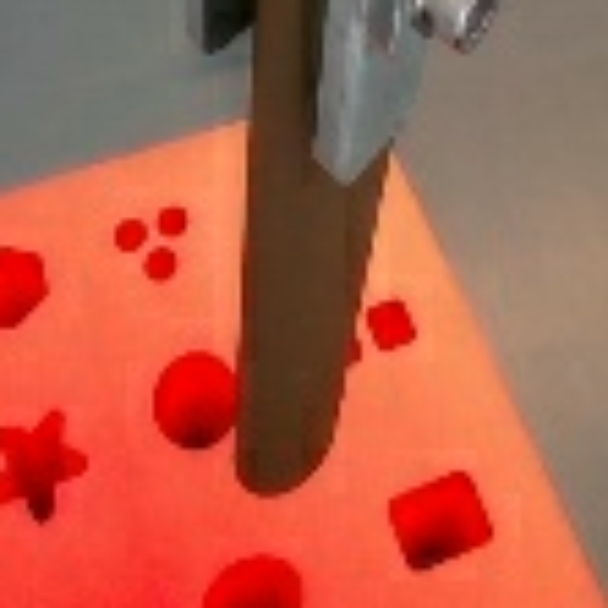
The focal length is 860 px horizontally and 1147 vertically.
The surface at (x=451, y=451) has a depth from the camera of 34.6 cm.
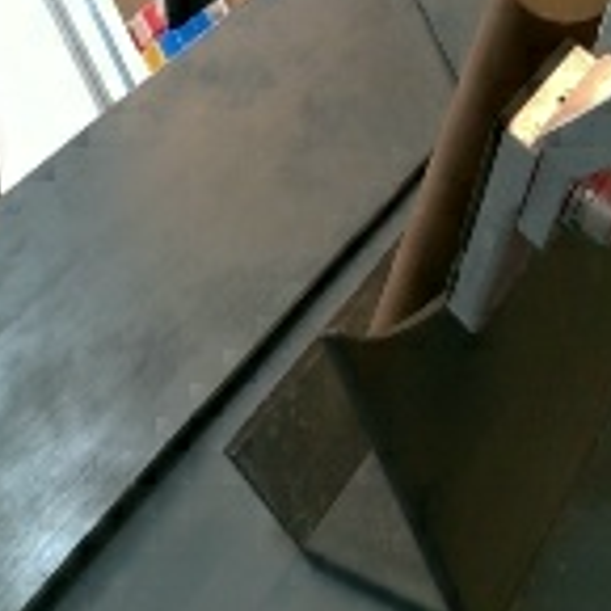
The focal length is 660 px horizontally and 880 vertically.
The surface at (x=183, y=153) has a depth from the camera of 46.7 cm.
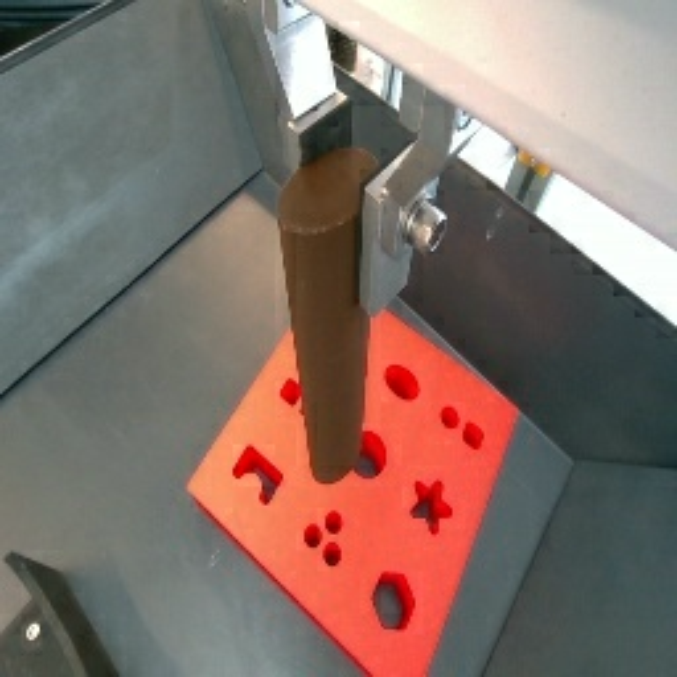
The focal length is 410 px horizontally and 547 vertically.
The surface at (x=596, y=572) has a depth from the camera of 35.8 cm.
